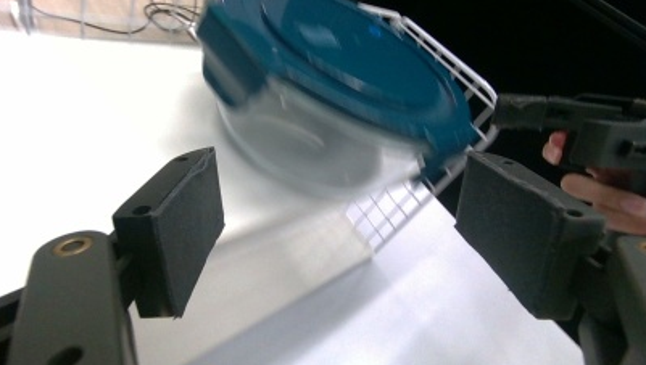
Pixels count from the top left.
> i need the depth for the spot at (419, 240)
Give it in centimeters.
Looks like 54.0 cm.
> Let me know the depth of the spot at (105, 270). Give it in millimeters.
Roughly 54 mm from the viewpoint.
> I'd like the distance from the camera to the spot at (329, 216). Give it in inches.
Looks like 18.3 in.
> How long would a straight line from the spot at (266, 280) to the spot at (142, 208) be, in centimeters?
It comes to 31.2 cm.
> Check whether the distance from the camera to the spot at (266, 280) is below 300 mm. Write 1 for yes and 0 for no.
0
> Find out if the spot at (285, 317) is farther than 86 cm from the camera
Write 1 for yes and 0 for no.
0
